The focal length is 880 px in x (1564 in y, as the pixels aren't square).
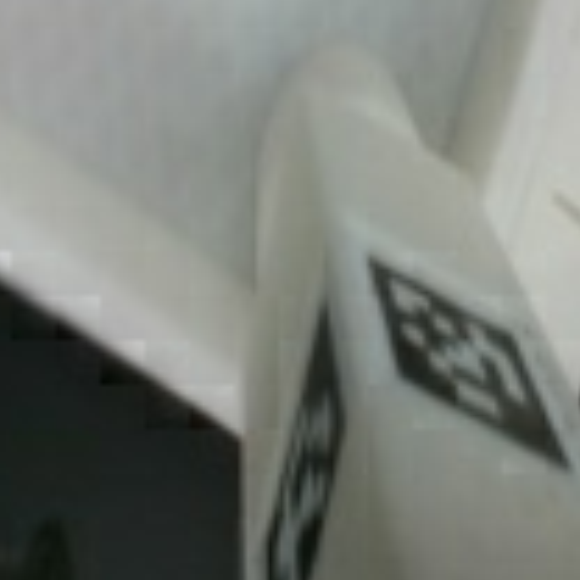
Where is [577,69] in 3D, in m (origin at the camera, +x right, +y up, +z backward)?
(0.051, 0.022, -0.151)

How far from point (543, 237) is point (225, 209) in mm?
64

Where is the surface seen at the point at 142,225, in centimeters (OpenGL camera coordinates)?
(-2.9, 0.7, -17.6)

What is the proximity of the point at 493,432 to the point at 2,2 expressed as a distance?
0.387 ft

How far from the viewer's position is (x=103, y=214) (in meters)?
0.171

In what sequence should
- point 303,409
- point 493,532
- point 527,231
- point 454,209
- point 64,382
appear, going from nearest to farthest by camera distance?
point 493,532
point 303,409
point 454,209
point 527,231
point 64,382

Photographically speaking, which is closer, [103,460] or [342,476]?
[342,476]

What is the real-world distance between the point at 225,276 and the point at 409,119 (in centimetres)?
4.1

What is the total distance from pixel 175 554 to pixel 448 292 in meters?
0.105

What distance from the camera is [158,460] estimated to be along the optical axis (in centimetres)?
19.4

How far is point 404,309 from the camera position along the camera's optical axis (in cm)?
10.0

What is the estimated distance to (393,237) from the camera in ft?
0.374

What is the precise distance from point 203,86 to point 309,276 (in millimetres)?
67

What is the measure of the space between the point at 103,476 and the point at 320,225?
0.311 ft

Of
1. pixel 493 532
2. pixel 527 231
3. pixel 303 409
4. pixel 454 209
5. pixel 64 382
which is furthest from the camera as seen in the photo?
pixel 64 382

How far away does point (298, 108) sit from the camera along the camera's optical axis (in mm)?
150

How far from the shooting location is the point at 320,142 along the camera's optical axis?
13.0cm

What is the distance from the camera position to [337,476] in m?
0.086

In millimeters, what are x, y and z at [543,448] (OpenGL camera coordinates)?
(26, -9, -90)

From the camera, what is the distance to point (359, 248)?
10.6 cm

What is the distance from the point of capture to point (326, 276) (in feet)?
0.346

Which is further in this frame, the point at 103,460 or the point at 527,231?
the point at 103,460
